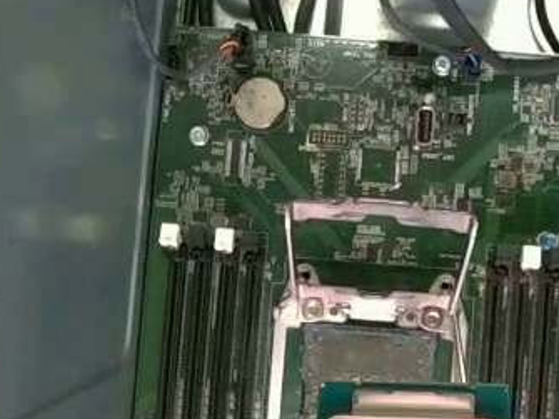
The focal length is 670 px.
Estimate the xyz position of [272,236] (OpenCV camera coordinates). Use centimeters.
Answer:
(-0.2, 1.0, 26.5)

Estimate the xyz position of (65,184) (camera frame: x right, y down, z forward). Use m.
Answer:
(-0.062, -0.007, 0.203)

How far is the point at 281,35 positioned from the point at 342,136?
4.8 cm

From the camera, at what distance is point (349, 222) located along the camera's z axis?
0.261 meters

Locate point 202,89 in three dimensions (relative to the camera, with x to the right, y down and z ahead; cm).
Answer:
(-3.0, -4.8, 27.1)

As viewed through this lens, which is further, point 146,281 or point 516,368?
point 146,281

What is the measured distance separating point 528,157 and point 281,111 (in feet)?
0.327

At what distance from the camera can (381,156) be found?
0.856ft

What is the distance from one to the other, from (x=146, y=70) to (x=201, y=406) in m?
0.131

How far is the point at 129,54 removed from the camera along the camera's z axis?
0.795 feet

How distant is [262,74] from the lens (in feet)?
0.879

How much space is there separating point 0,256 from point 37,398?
0.161 ft

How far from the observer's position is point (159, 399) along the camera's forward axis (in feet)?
0.869

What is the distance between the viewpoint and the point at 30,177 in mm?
183

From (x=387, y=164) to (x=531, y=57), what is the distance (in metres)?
0.071

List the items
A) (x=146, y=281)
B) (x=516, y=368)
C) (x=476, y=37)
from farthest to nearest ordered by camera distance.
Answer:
(x=146, y=281), (x=516, y=368), (x=476, y=37)

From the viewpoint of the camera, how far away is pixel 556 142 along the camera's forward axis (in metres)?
0.252

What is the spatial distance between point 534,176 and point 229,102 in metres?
0.124

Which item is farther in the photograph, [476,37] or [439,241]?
[439,241]

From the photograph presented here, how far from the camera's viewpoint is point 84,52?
0.206 metres

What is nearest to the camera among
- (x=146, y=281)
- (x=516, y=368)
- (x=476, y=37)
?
(x=476, y=37)

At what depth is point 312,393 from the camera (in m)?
0.258

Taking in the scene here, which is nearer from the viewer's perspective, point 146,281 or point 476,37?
point 476,37
